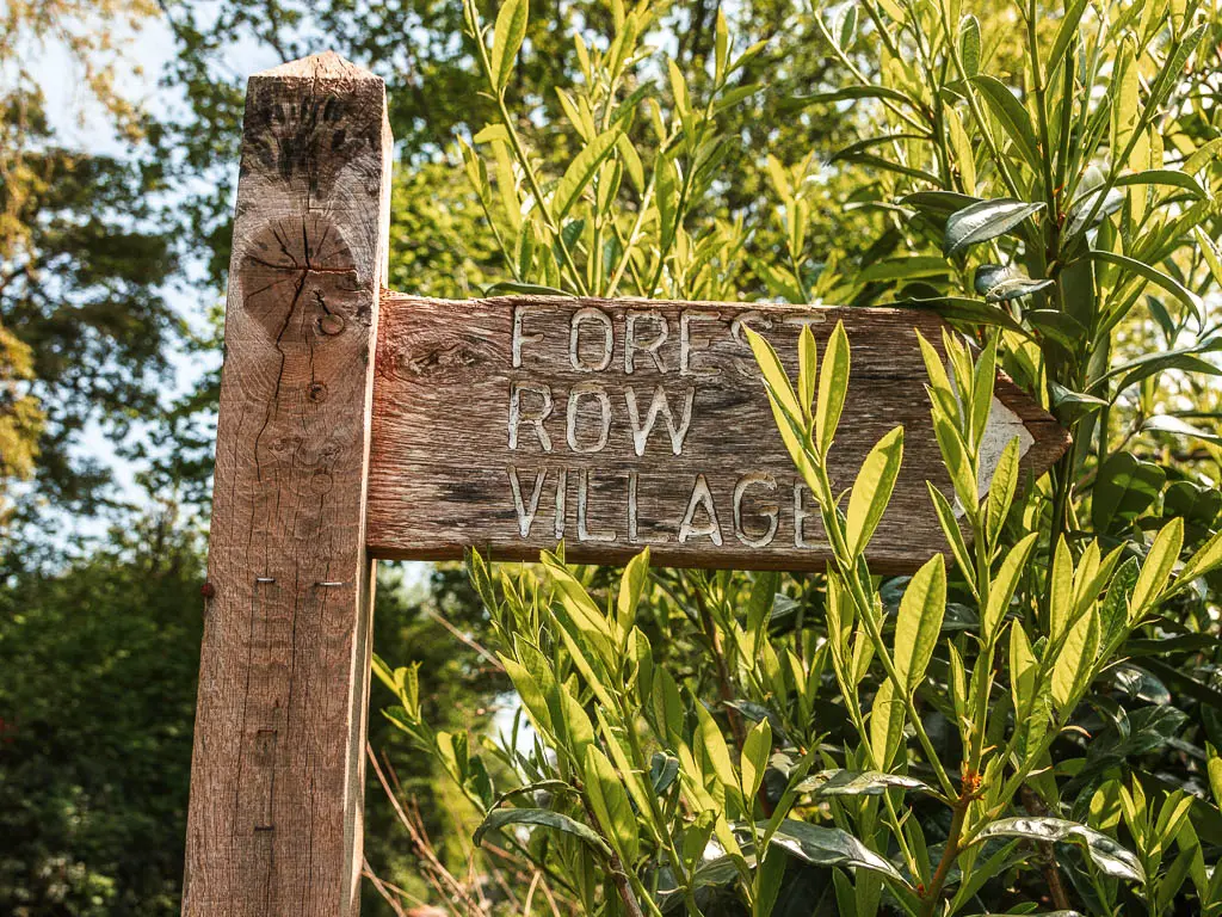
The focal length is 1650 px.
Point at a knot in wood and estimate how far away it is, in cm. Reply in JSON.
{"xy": [300, 278], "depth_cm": 119.0}
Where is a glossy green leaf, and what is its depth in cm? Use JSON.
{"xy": [1071, 835], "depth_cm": 97.8}
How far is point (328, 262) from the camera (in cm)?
119.0
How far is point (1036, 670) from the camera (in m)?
0.913
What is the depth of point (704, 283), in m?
1.573
